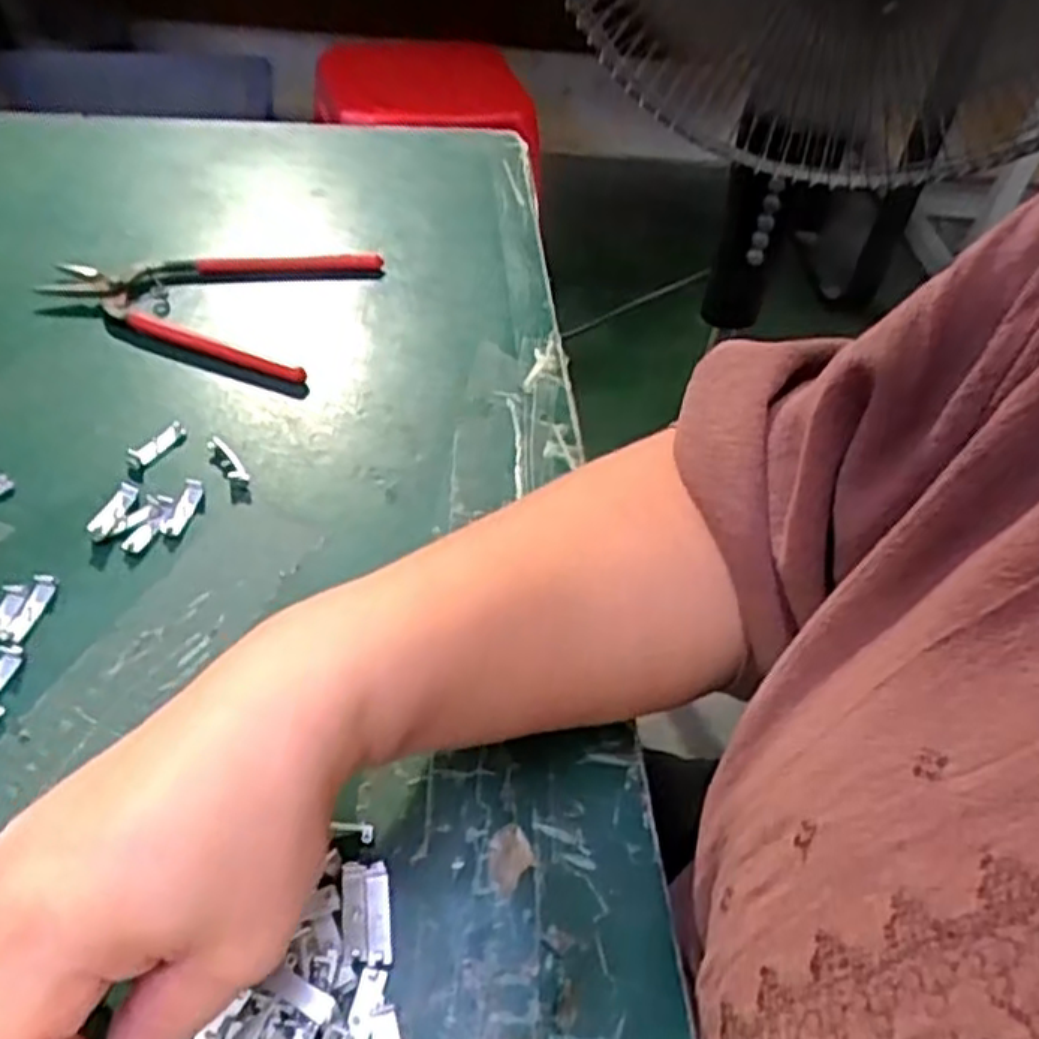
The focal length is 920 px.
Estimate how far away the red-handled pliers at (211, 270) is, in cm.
47.5
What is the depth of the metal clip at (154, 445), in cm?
39.8
